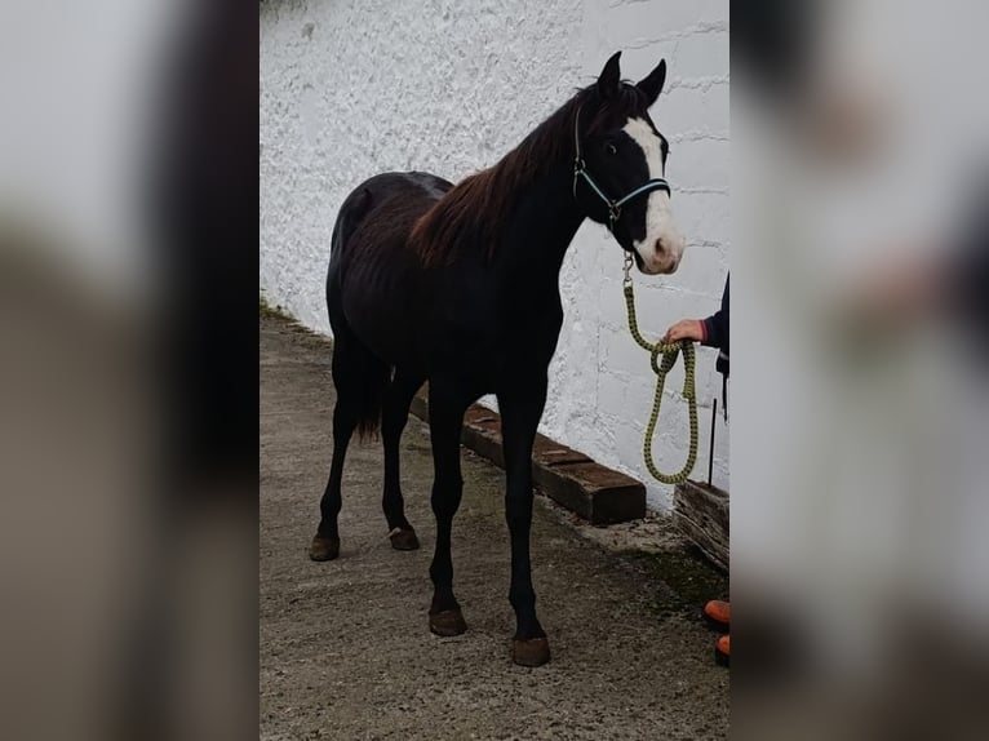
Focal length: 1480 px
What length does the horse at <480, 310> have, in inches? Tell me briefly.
Tip to tip, the horse at <480, 310> measures about 70.2 inches.
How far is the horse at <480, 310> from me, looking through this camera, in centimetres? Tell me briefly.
The horse at <480, 310> lies at roughly 441.9 centimetres from the camera.
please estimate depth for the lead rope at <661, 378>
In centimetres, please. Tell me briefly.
The lead rope at <661, 378> appears at a camera distance of 419.5 centimetres.
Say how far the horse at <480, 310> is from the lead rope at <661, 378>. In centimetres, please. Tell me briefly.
The distance of the horse at <480, 310> from the lead rope at <661, 378> is about 59.8 centimetres.
